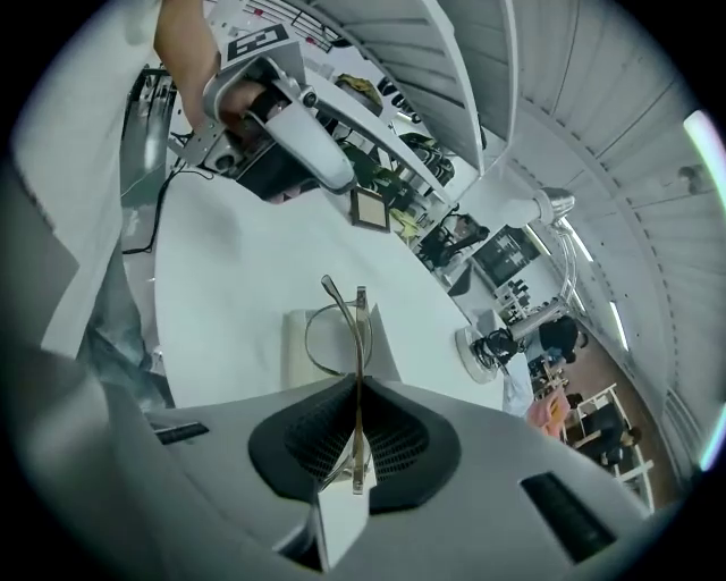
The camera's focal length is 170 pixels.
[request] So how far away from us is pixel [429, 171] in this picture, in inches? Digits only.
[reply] 31.6
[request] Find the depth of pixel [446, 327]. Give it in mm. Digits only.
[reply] 381
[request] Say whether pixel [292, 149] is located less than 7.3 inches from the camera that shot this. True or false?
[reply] True.
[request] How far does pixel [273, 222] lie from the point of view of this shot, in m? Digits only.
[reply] 0.266
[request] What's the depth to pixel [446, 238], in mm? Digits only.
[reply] 2372
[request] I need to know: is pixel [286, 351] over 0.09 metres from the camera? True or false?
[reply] True.
